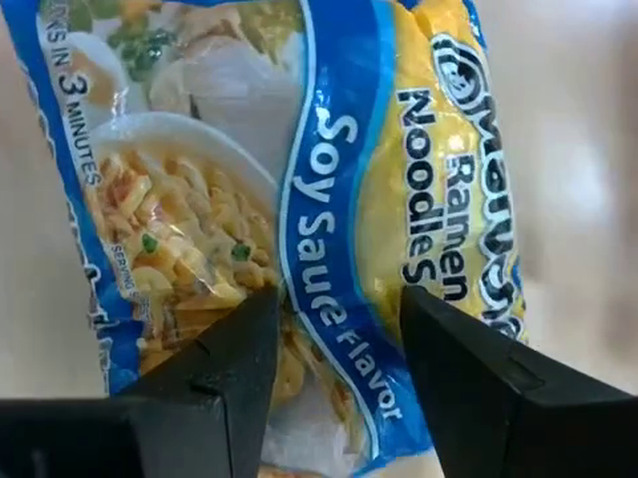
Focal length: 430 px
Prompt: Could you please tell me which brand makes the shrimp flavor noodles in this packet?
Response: The Maruchan packet is labelled soy sauce flavor, not shrimp.

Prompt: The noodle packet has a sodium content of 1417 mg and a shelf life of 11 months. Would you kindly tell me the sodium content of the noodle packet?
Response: 1417 mg

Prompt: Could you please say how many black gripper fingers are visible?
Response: Two gripper fingers.

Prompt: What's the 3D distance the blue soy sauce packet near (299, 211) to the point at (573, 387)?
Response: 5.7 cm.

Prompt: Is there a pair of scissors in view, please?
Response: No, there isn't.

